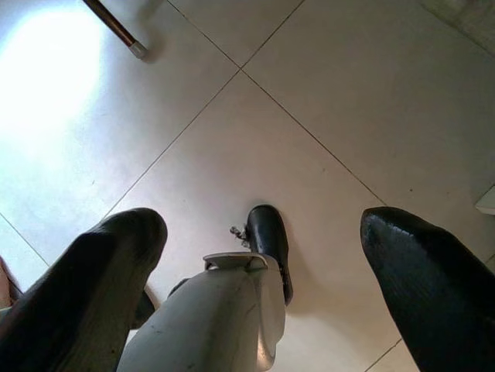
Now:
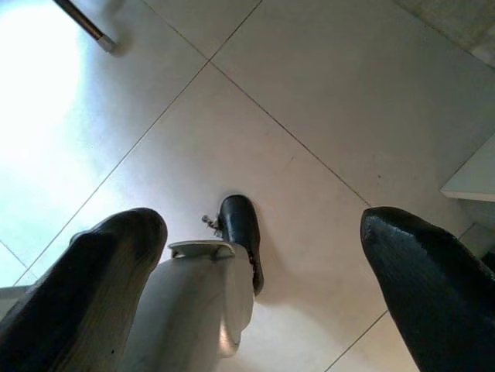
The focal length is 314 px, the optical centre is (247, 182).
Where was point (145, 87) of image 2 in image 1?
[175, 94]
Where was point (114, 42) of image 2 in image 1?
[146, 48]
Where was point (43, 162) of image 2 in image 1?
[72, 166]
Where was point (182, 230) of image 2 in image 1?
[210, 240]
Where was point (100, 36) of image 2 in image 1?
[133, 43]
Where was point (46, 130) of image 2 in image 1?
[76, 135]
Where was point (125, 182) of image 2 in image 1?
[153, 189]
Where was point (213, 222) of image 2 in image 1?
[241, 232]
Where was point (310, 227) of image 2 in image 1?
[339, 239]
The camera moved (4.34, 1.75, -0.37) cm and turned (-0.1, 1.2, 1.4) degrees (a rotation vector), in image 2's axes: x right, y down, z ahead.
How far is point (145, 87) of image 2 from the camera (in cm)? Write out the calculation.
Same point in image 1: (175, 94)
Lens distortion: small
Without the rotation = (175, 94) rotated by (0.1, -1.2, -1.4) degrees = (166, 95)
Shift in x = 166 - 145 = 21 px
Pixels from centre = 166 - 247 = -81 px
Depth = (focal length × move right - pixels from centre × move ahead) / shift = (314 × 4.34 - (-81) × (-0.37)) / 21 = (1362.76 - 29.97) / 21 = 1332.79 / 21 = 63.5 cm
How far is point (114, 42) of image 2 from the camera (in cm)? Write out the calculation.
Same point in image 1: (146, 48)
Lens distortion: small
Without the rotation = (146, 48) rotated by (0.1, -1.2, -1.4) degrees = (135, 49)
Shift in x = 135 - 114 = 21 px
Pixels from centre = 135 - 247 = -112 px
Depth = (focal length × move right - pixels from centre × move ahead) / shift = (314 × 4.34 - (-112) × (-0.37)) / 21 = (1362.76 - 41.44) / 21 = 1321.32 / 21 = 62.9 cm
